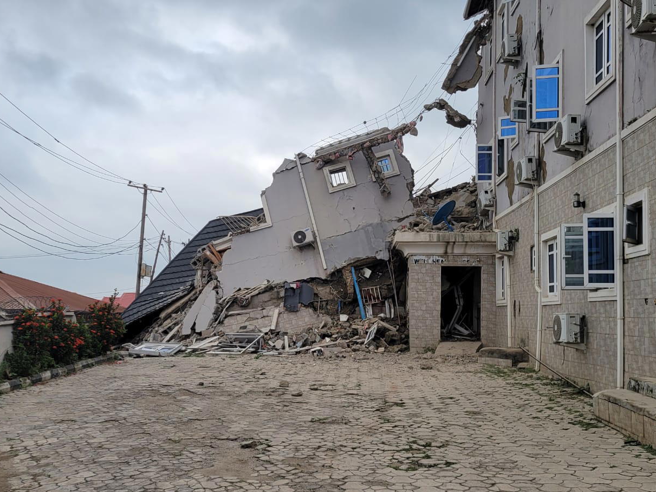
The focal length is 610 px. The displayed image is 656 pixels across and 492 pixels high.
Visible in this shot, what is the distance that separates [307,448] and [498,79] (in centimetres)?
1329

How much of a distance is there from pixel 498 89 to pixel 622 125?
837cm

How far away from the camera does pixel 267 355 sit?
19.0m

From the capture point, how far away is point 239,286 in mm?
22835

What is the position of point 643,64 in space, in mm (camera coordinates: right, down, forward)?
(4311, -2480, 8434)

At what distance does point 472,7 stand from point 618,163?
12.1m

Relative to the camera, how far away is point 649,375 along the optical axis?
8162 millimetres

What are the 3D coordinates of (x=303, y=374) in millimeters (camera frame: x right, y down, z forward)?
(-576, 2961, 14142)

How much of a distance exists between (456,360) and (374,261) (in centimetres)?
669

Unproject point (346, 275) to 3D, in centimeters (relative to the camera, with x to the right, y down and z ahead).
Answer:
(66, 106, 2201)

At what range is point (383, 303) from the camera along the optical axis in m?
21.5

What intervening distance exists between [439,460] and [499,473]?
698mm

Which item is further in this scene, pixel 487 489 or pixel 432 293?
pixel 432 293

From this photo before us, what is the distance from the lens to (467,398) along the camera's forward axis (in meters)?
10.1

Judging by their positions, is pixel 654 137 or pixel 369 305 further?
pixel 369 305

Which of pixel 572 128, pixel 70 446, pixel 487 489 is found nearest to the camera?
pixel 487 489

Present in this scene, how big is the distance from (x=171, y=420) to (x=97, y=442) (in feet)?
4.76

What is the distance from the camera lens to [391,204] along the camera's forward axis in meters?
22.6

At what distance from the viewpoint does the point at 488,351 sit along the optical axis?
589 inches

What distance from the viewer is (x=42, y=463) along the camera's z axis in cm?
615

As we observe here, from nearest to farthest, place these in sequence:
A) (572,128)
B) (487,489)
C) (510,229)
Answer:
(487,489) < (572,128) < (510,229)

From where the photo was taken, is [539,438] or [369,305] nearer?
[539,438]

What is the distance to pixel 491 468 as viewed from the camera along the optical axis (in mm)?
5846
